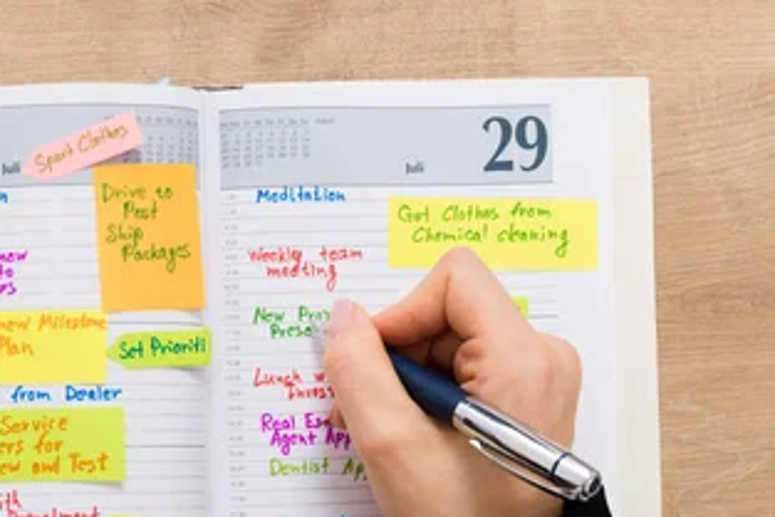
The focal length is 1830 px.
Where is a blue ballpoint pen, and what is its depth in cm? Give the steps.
Location: (498, 434)
Endpoints: (389, 359), (593, 495)
Apparent size = sqrt((593 - 389)^2 + (495 - 359)^2) = 245 px
Real size: about 7.9 cm
Distance = focal length * real size / apparent size = 1830 * 7.9 / 245 = 59.0 cm
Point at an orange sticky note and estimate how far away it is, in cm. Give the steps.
Location: (149, 238)
Endpoints: (142, 166), (154, 307)
Apparent size = sqrt((154 - 142)^2 + (307 - 166)^2) = 142 px
Real size: about 5.1 cm
Distance = focal length * real size / apparent size = 1830 * 5.1 / 142 = 65.7 cm
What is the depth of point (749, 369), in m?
0.67
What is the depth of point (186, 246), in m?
0.65
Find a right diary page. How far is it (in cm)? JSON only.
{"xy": [372, 251], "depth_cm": 65.8}
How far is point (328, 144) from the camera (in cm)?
65.8
